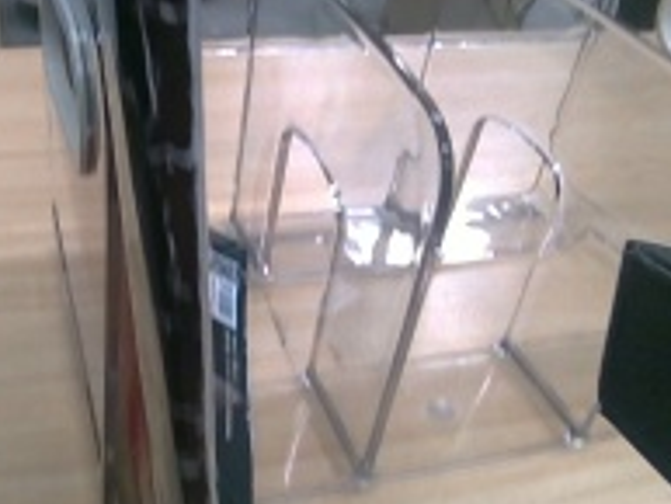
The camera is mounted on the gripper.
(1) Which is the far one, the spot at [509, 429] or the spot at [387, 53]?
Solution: the spot at [509, 429]
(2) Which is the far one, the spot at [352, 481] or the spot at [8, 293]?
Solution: the spot at [8, 293]
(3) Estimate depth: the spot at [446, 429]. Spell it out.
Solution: twenty-seven centimetres
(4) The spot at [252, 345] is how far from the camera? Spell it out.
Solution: twenty-eight centimetres
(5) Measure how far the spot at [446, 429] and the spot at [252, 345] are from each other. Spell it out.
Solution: seven centimetres
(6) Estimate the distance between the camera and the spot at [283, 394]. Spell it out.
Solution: twenty-seven centimetres
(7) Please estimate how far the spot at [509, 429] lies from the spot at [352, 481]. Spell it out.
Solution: six centimetres
